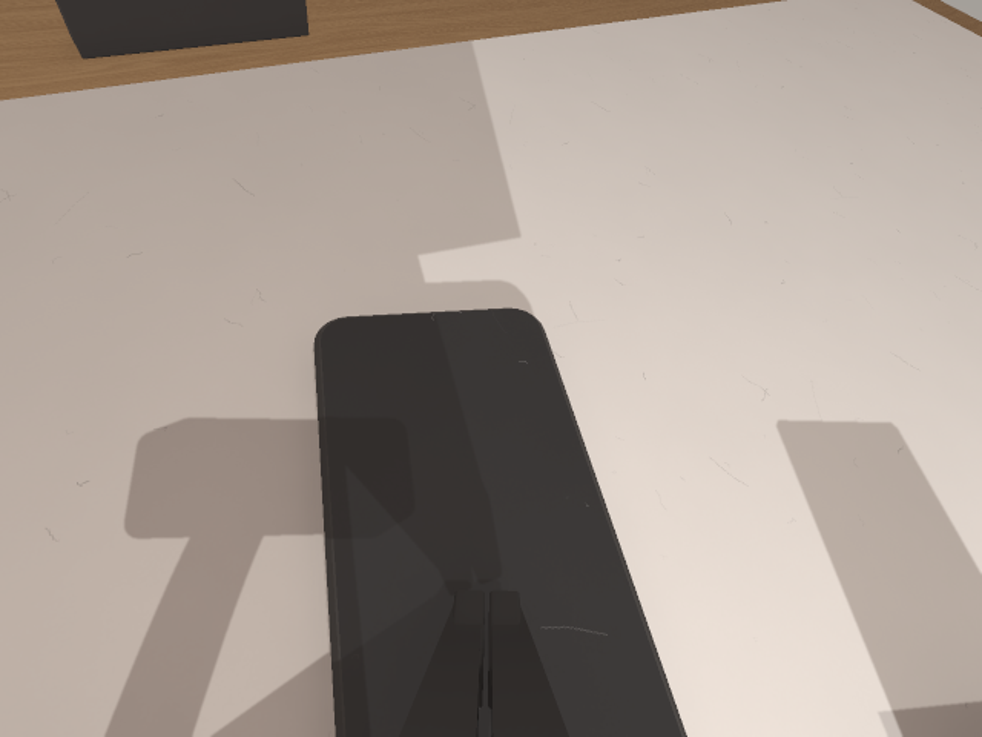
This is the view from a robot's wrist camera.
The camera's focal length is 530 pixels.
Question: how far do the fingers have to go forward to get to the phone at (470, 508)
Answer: About 21 mm

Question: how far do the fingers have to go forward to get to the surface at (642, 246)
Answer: About 120 mm

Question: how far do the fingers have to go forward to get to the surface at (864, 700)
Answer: About 12 mm

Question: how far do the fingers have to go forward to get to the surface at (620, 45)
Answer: About 252 mm

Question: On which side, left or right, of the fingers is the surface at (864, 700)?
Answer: Right

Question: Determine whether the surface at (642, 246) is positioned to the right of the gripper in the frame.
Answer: Yep

